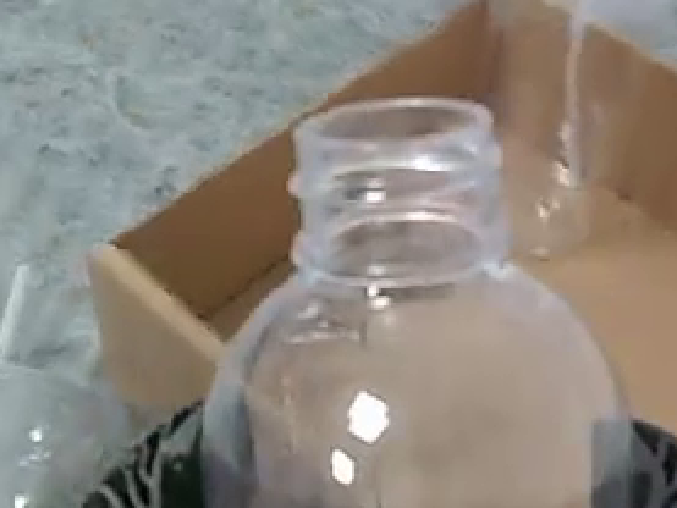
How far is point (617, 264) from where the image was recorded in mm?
296

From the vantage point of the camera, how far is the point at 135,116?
0.322 meters

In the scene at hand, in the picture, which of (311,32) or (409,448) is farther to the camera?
(311,32)

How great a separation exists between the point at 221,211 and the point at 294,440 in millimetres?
168

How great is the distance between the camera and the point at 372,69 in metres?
0.280

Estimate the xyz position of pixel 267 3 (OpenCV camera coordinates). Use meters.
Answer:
(-0.023, -0.082, 0.360)

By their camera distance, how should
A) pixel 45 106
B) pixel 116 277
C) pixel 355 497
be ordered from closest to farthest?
1. pixel 355 497
2. pixel 116 277
3. pixel 45 106

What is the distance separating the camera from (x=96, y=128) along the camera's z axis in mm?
318

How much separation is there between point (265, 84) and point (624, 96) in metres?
0.113

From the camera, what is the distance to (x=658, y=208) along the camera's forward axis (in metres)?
0.305

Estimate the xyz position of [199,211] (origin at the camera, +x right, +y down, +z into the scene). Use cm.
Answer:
(-3.3, -1.0, 26.6)

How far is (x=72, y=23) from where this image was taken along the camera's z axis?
0.346 meters

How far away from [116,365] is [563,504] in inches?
6.80

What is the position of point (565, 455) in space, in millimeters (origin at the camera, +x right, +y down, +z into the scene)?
(23, 20, 109)

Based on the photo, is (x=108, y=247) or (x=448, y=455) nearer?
(x=448, y=455)

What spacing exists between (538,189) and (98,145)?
124 mm

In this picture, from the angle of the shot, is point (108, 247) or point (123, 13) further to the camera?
point (123, 13)

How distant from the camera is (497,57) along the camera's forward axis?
290mm

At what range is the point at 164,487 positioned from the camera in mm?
115

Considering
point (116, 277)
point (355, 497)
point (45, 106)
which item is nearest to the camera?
point (355, 497)

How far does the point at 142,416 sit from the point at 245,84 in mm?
116

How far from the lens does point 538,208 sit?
30.1 cm

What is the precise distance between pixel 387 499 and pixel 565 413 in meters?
0.020
